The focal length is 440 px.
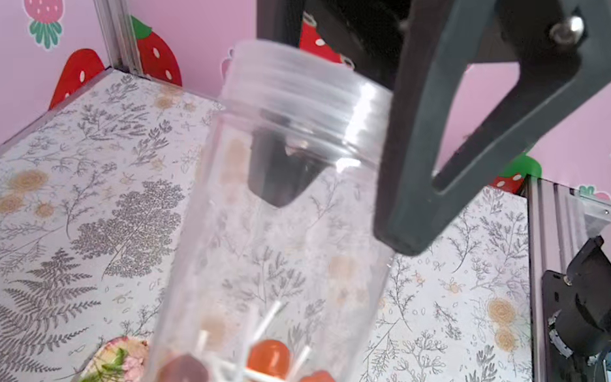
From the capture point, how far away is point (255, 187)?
108 mm

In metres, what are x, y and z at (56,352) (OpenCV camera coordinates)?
(-0.235, 0.150, 0.466)

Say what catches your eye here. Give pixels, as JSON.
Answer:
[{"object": "clear jar", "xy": [271, 255]}]

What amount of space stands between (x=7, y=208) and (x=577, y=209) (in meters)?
0.785

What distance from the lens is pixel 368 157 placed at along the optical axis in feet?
0.347

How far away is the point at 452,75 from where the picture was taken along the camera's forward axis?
3.64 inches

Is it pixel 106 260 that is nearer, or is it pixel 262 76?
pixel 262 76

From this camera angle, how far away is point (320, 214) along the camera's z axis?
10.6 cm

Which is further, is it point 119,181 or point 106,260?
point 119,181

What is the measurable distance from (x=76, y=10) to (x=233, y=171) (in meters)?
0.756

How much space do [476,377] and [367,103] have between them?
43.2 centimetres

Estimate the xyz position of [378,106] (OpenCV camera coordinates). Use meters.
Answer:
(0.018, -0.018, 0.108)

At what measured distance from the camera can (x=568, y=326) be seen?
0.437 m

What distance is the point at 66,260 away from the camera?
0.547m

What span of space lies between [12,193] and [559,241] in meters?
0.729

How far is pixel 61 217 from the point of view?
595mm

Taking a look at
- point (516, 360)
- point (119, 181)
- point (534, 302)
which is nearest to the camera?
point (516, 360)

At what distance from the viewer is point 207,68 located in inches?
32.18
